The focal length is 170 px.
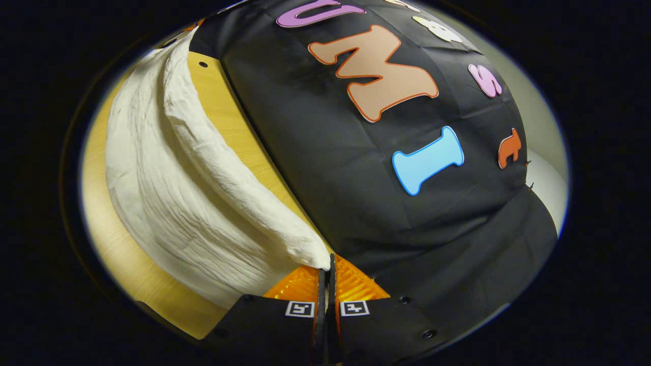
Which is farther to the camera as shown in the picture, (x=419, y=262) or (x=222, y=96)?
(x=419, y=262)

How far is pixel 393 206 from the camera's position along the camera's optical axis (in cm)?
49.3

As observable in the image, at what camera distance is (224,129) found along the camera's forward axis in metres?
0.36

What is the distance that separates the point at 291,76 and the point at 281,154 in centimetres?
31.6

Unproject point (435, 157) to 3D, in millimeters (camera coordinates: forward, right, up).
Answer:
(421, 340, 104)

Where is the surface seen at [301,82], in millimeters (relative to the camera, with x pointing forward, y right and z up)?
(429, -83, 391)

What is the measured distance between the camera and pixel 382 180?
47.0cm

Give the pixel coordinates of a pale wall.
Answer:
(546, 178)

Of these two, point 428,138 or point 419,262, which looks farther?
point 419,262

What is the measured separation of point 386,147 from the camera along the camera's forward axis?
0.44 meters

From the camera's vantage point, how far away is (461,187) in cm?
45.7

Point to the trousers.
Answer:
(178, 203)

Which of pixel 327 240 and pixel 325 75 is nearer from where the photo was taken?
pixel 325 75

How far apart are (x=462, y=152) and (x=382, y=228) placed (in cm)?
42.1

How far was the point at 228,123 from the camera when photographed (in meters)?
0.38

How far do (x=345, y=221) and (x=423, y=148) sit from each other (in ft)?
1.21

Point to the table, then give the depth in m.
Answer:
(239,132), 0.422 m

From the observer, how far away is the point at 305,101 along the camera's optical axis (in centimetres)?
45.4

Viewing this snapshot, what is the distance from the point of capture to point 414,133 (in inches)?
15.94

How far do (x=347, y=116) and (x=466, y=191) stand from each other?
1.802 ft
